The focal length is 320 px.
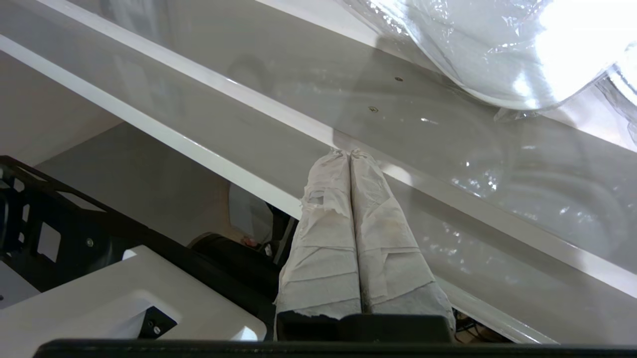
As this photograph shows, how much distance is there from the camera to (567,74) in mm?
241

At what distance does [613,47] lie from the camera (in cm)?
22.3

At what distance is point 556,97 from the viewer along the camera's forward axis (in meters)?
0.250

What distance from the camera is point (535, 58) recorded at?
24.4cm

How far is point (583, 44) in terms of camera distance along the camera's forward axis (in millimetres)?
229

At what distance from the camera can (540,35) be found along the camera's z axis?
23.5 cm

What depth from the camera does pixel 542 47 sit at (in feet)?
0.783

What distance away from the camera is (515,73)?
9.99 inches
